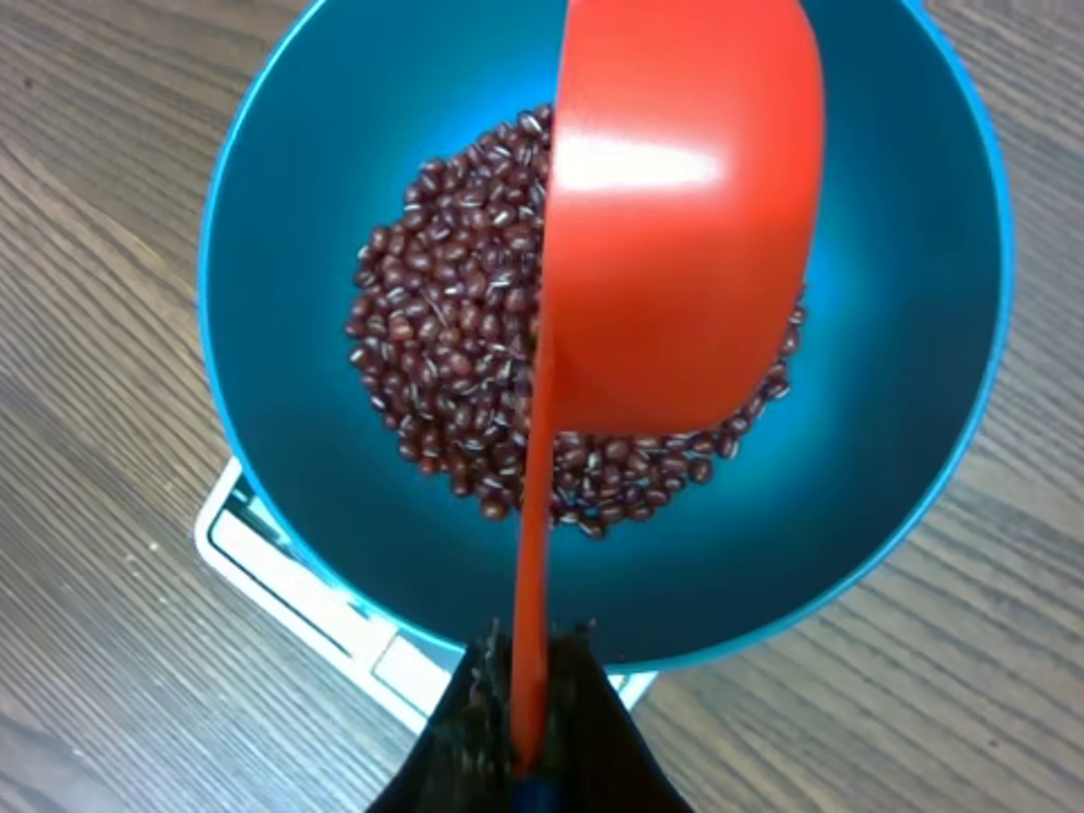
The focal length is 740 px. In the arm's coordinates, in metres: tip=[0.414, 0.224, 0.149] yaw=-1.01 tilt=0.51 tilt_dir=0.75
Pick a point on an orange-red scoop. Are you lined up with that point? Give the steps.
Orange-red scoop: at (687, 226)
Going straight down, the gripper lands at: (586, 566)
Error right in the picture ≈ 0.018 m
Error up in the picture ≈ 0.056 m
Picture right, in the arm's axes = (cos(yaw), sin(yaw)) = (cos(-1.01), sin(-1.01)) = (0.532, -0.847)
Picture up, in the arm's axes = (-sin(yaw), cos(yaw)) = (0.847, 0.532)
Move = error right * picture right + error up * picture up = 0.018 * (0.532, -0.847) + 0.056 * (0.847, 0.532) = (0.057, 0.015) m
Target = tip + move = (0.414, 0.224) + (0.057, 0.015) = (0.471, 0.239) m
Length of the move = sqrt(0.057^2 + 0.015^2) = 0.059 m
Lined up (within 0.02 m)? 0.059 >= 0.02, so no
